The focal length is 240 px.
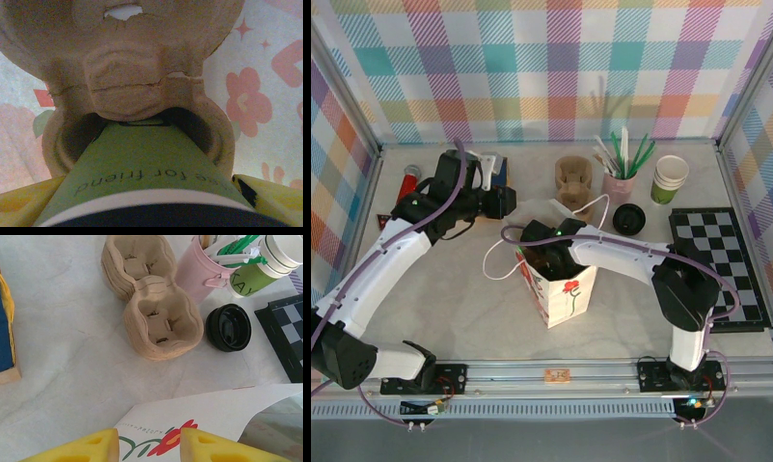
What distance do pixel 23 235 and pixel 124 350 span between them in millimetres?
261

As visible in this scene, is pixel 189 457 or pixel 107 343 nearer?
pixel 189 457

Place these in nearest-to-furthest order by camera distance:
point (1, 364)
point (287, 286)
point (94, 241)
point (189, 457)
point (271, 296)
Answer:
1. point (189, 457)
2. point (1, 364)
3. point (94, 241)
4. point (271, 296)
5. point (287, 286)

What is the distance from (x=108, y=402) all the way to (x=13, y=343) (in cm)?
15.3

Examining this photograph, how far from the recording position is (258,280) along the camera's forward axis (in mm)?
476

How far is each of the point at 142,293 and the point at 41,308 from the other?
0.160 m

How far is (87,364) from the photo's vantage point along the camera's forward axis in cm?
36.1

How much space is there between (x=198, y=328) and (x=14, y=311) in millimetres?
277

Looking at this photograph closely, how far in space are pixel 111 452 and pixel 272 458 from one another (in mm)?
49

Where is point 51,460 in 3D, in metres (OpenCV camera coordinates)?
(-0.028, 0.032, 0.065)

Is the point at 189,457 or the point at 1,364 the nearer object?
the point at 189,457

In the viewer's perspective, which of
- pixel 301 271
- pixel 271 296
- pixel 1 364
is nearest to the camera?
pixel 1 364

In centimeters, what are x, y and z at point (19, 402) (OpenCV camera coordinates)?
(-17.6, 7.2, 30.8)

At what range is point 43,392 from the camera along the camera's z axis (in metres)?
0.324

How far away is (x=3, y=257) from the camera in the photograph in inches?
14.56

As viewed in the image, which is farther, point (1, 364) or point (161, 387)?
point (161, 387)

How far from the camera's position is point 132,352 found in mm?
396

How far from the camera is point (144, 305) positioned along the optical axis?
35.7 centimetres

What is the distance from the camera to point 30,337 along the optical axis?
34.3 cm

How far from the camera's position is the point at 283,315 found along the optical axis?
20.44 inches

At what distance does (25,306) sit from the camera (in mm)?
356

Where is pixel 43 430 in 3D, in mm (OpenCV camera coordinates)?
(-143, 109, 307)

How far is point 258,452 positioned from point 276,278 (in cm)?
47.9
